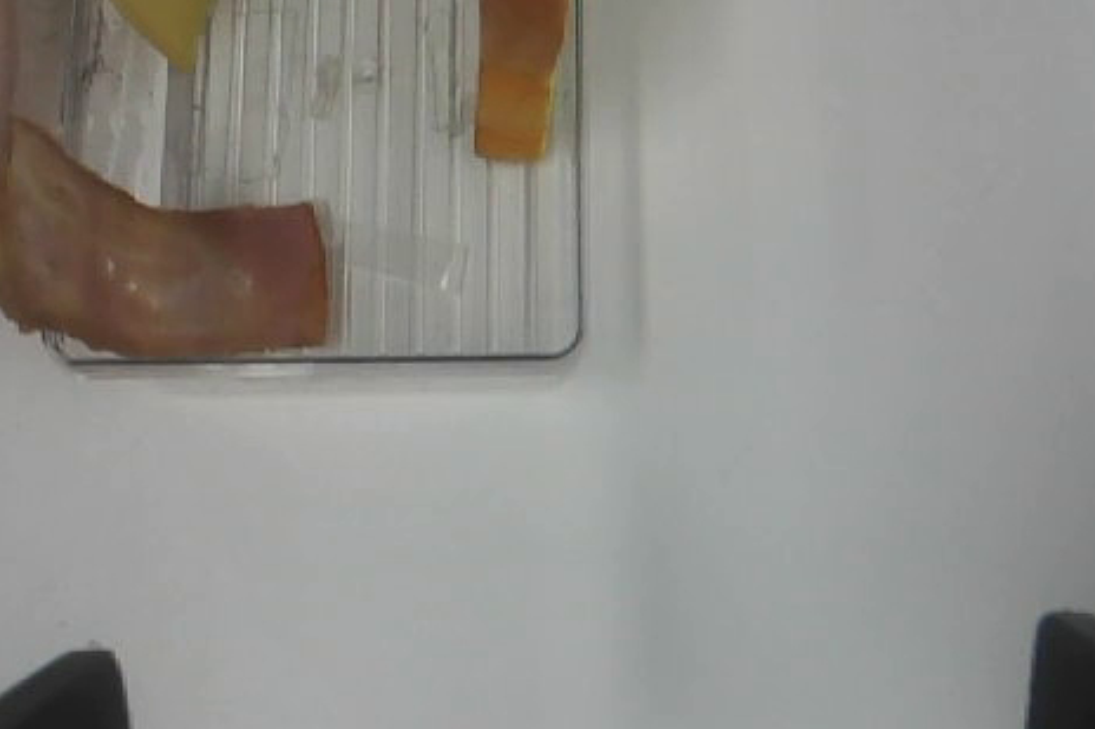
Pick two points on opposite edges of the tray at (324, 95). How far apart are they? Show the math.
Real span: about 15.3 cm
Edges: (64, 128), (579, 128)
Span in pixels = 579 - 64 = 515 px
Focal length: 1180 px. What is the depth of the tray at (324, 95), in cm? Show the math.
Depth = focal length * real span / span in pixels = 1180 * 15.3 / 515 = 35.1 cm
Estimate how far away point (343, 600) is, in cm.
32.7
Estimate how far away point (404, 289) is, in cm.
34.3
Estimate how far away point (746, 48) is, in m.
0.36
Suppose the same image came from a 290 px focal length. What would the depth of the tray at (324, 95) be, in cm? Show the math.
Depth = focal length * real span / span in pixels = 290 * 15.3 / 515 = 8.6 cm
